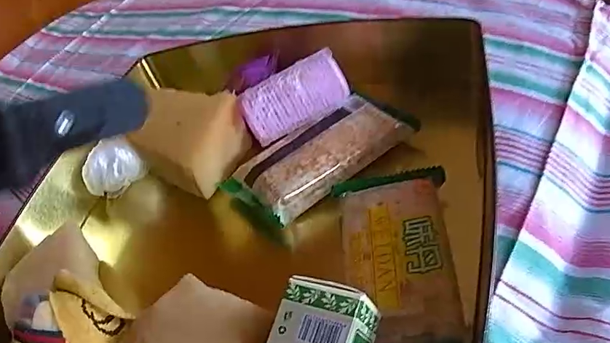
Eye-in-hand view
In a pixel editor, which arrow, right or left, would you hold to drag a marker placed on the yellow pouch over to the yellow sponge?
Answer: Right
If the image were wrongly displayed as its mirror image, which way would one look from the yellow sponge to find the yellow pouch, left or right?
Answer: Right
